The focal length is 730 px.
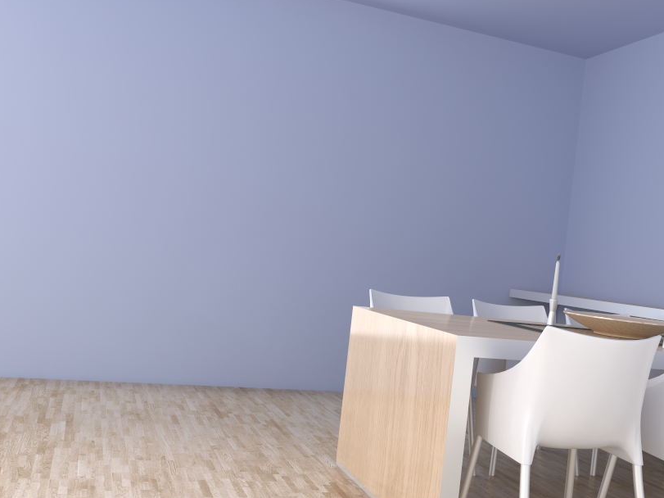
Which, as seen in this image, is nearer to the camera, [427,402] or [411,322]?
[427,402]

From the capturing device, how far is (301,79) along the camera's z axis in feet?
16.2

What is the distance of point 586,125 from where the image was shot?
555 centimetres

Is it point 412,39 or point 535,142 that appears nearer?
point 412,39

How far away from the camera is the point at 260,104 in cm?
486

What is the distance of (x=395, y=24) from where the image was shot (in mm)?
5143

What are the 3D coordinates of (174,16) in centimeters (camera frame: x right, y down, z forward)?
(-100, -147, 468)

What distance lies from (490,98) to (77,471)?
12.8 feet

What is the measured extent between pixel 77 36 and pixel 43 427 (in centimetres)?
240

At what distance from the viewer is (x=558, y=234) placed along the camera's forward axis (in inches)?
221

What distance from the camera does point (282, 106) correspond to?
193 inches

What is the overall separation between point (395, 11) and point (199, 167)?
177cm

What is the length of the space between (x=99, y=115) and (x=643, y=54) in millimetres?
3690

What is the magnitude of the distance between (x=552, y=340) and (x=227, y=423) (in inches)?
85.5

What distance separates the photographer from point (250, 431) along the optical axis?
371 cm

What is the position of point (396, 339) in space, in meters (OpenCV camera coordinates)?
(0.25, 0.35, 2.78)

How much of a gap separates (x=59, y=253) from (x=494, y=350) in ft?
10.1

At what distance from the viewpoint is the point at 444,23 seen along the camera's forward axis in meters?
5.23

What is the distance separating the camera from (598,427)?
2217 mm

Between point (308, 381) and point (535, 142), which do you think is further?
point (535, 142)

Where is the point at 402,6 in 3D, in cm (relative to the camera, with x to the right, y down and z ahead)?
(49, -167, 500)

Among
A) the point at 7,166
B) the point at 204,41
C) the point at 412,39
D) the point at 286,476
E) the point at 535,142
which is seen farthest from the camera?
the point at 535,142

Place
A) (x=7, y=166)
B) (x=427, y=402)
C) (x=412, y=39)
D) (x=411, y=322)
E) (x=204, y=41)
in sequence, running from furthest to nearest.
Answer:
(x=412, y=39)
(x=204, y=41)
(x=7, y=166)
(x=411, y=322)
(x=427, y=402)
